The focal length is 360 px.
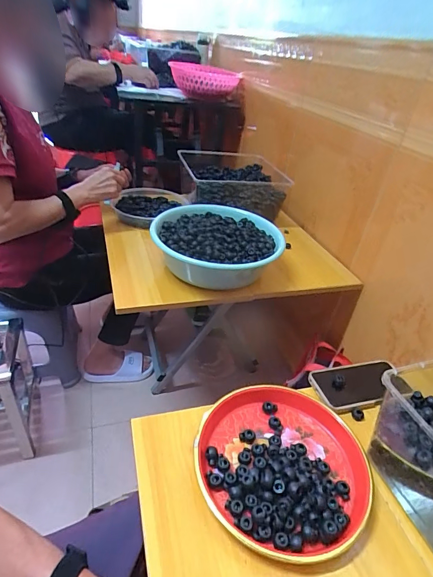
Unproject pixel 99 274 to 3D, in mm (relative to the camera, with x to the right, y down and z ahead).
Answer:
(-304, -37, 926)

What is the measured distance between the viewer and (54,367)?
0.988 meters

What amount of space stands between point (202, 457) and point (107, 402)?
66.6 cm

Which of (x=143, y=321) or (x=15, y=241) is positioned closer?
(x=15, y=241)

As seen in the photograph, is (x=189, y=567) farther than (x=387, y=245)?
No

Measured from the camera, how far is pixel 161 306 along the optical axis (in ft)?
2.319

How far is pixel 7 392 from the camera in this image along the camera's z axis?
0.742m

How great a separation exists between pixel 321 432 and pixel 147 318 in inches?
32.46

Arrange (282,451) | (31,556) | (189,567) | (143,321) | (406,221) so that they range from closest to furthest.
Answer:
(31,556)
(189,567)
(282,451)
(406,221)
(143,321)

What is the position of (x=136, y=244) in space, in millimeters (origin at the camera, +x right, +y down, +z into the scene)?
(-191, -105, 846)

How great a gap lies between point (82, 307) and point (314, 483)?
1.021 meters

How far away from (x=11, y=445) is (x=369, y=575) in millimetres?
841

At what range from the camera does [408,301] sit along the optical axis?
71.5 centimetres

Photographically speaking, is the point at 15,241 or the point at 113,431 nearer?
the point at 15,241

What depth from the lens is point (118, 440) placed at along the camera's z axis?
0.968 meters

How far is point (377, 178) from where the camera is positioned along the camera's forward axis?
74.3 centimetres

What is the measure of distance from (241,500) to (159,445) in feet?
0.412

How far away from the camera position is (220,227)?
2.560 feet

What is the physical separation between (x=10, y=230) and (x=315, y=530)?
0.700 metres

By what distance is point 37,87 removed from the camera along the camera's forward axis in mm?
1047

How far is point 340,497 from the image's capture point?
431mm

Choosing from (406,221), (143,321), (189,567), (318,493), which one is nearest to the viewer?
(189,567)

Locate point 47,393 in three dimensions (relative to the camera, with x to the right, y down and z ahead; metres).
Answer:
(-0.484, 0.301, 1.018)
